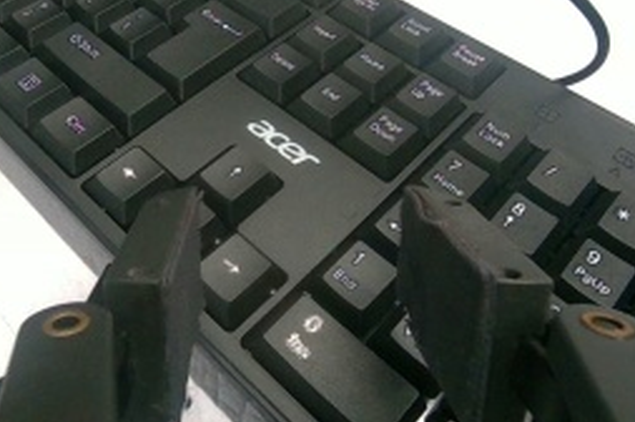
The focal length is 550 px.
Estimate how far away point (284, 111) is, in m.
0.157
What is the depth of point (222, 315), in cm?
12.2
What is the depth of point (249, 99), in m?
0.160
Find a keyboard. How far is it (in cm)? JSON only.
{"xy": [169, 56], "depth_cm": 16.4}
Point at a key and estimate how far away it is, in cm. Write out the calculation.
Location: (347, 385)
Edge pixels: (310, 411), (369, 349)
Span in the image = √((369 − 310)² + (411 − 349)²) = 86 px
Real span ≈ 1.8 cm
Distance = focal length × real span / span in the image = 550 × 1.8 / 86 = 11.5 cm
